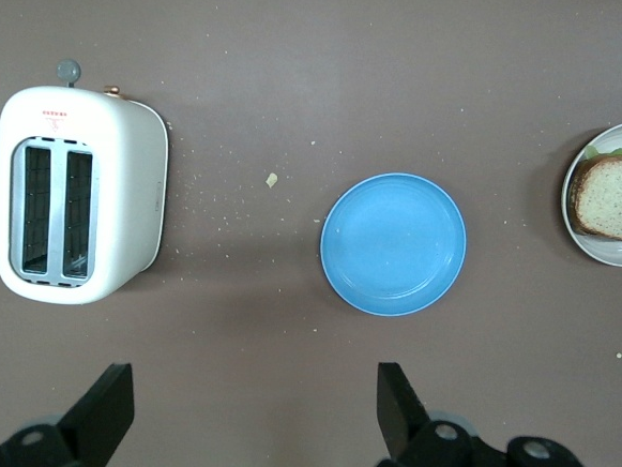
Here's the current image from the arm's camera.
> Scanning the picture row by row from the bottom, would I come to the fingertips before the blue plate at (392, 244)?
Yes.
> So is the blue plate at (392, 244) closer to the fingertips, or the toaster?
The toaster.
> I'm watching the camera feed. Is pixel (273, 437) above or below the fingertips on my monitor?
Below.
